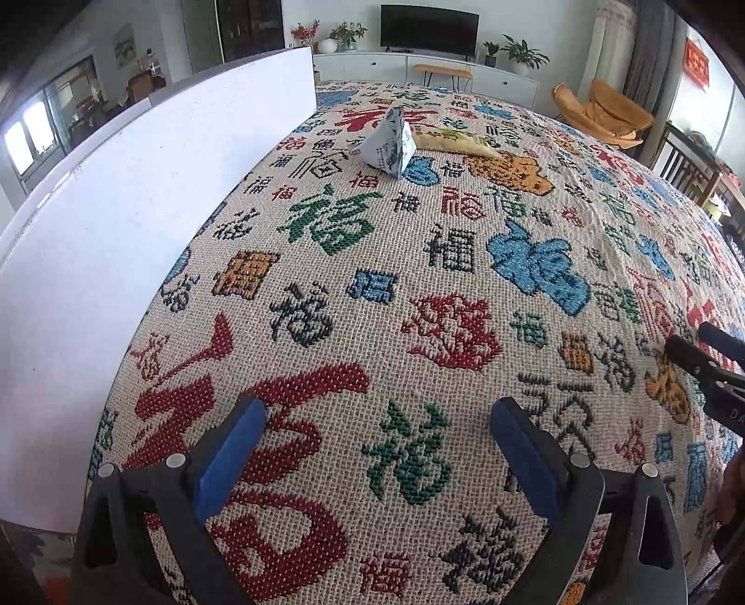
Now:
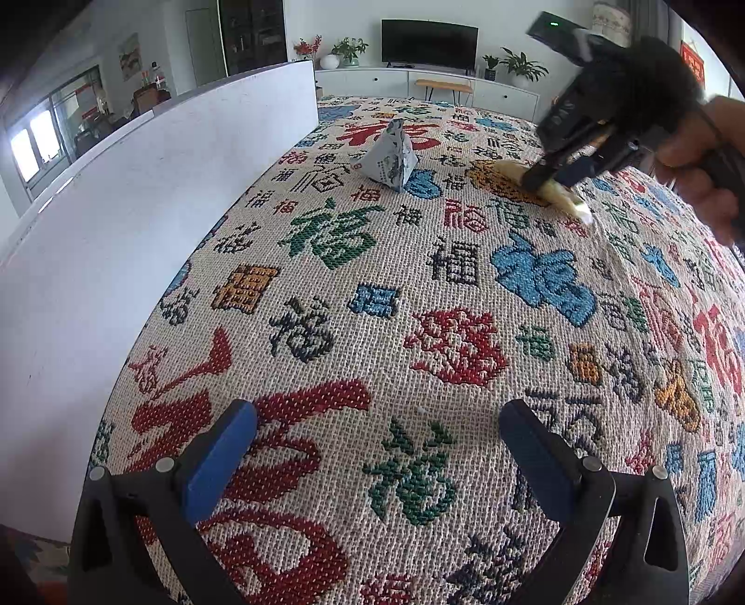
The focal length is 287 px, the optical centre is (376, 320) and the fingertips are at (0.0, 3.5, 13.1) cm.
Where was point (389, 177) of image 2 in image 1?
[388, 163]
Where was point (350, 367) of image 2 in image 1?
[349, 351]
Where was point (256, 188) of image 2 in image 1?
[254, 174]
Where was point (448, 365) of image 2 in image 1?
[444, 350]
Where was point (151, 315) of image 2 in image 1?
[152, 303]
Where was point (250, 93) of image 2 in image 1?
[247, 80]
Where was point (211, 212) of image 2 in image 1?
[210, 199]
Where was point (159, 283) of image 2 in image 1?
[159, 270]
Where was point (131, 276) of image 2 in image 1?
[132, 264]
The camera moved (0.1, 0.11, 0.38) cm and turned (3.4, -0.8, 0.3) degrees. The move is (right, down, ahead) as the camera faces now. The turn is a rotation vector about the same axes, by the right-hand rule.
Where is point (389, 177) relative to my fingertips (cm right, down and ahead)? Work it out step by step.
Same point in image 1: (388, 163)
Lens distortion: too large to triangulate
Depth: about 19.7 cm
Right of the camera: about 1.0 cm
Down from the camera: about -10.8 cm
From the fingertips = (right, down, depth) - fingertips = (1.0, -10.8, 19.7) - (0.0, 3.5, 13.1) = (1.0, -14.3, 6.6) cm
Would the fingertips close on that exact spot? no
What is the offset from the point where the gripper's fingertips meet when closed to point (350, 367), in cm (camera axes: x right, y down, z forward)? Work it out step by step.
Same point in image 1: (349, 351)
Lens distortion: small
Corrected for the turn = (349, 351) rotated by (-3.4, 0.8, -0.3) degrees = (353, 368)
Disparity in x = 353 - 350 = 3 px, too small to triangulate
Depth: about 12.2 cm
Right of the camera = (x - centre x) * depth / focal length = (350 - 376) * 12.2 / 287 = -1.1 cm
Down from the camera = (y - centre y) * depth / focal length = (367 - 320) * 12.2 / 287 = 2.0 cm
From the fingertips = (right, down, depth) - fingertips = (-1.1, 2.0, 12.2) - (0.0, 3.5, 13.1) = (-1.1, -1.5, -0.9) cm
Would the fingertips close on that exact spot? maybe
